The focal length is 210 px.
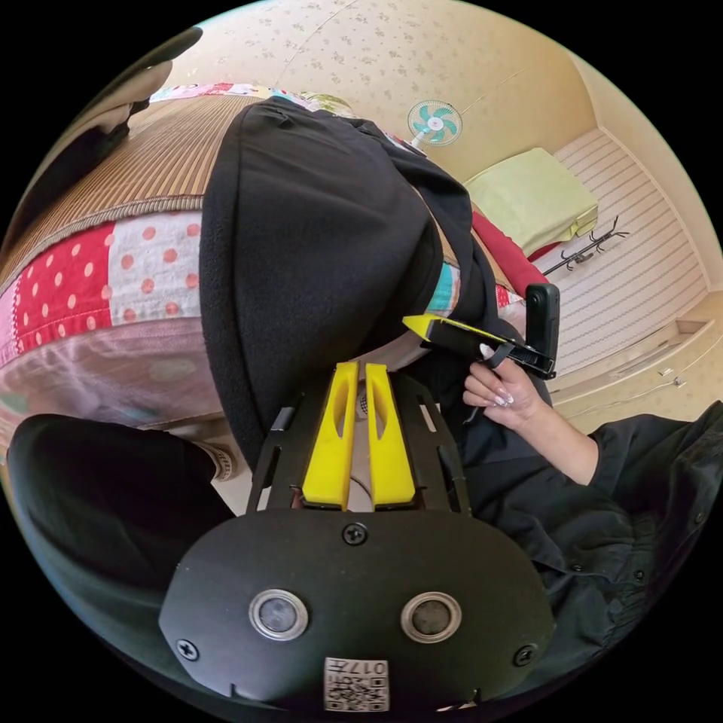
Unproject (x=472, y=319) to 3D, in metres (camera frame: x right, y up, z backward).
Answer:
(0.192, 0.088, -0.348)

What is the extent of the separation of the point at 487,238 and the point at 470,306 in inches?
19.20

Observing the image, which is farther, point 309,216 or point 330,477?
point 309,216

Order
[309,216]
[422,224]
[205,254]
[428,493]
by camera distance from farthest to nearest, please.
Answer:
1. [422,224]
2. [309,216]
3. [205,254]
4. [428,493]

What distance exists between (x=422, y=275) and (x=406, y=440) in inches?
7.50

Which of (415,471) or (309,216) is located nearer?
(415,471)

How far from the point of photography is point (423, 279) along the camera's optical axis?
215mm

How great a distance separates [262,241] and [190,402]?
0.265 m

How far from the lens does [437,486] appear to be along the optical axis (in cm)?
6.3

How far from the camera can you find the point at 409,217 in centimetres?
20.6

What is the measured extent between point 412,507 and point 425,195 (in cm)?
58.1

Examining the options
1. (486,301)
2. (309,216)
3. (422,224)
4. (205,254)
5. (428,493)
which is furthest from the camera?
(486,301)

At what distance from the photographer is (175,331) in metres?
0.117

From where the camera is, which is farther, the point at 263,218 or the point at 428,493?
the point at 263,218

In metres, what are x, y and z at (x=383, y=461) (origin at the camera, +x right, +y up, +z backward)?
(0.006, -0.033, -0.072)

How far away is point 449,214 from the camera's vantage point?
36.5cm

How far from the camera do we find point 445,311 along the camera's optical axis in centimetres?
29.2

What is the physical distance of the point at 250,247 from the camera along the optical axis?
10.7 centimetres

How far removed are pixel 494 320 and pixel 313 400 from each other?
376mm

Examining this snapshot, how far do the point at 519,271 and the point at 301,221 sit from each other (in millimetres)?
722

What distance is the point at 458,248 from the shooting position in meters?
0.312

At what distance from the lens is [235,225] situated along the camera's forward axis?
9.9cm

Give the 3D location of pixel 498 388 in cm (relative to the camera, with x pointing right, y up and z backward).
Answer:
(14.2, -2.1, -20.2)
